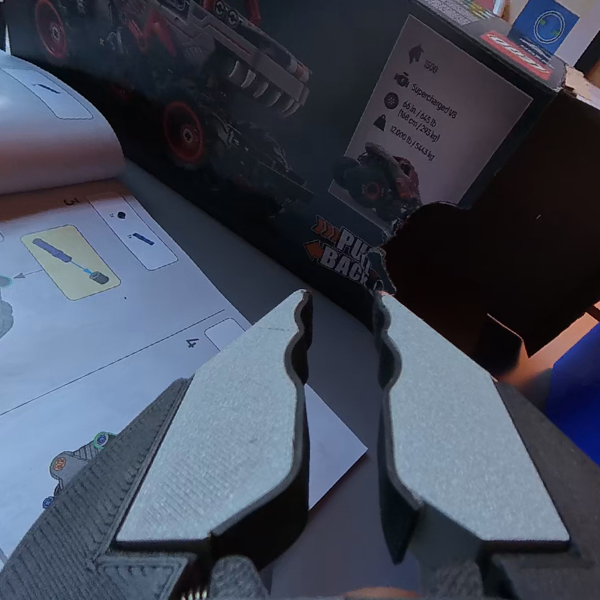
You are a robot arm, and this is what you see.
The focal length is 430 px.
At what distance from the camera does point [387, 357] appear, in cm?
10.5 cm
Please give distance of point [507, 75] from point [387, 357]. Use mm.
117 mm
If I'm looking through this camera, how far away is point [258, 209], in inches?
9.5 in
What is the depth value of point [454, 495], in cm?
6.5 cm
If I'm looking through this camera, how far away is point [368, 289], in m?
0.227 m
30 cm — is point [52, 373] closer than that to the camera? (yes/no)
yes
